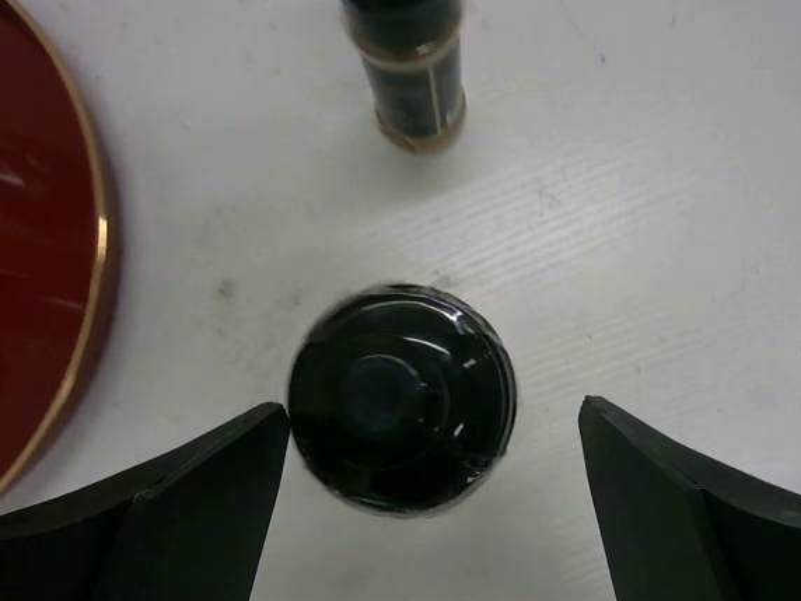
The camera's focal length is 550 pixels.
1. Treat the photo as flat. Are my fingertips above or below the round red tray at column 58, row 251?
Below.
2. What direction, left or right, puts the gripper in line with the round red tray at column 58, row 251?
left
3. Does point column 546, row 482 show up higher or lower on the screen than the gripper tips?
Lower.
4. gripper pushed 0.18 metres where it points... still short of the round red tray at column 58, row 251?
No.
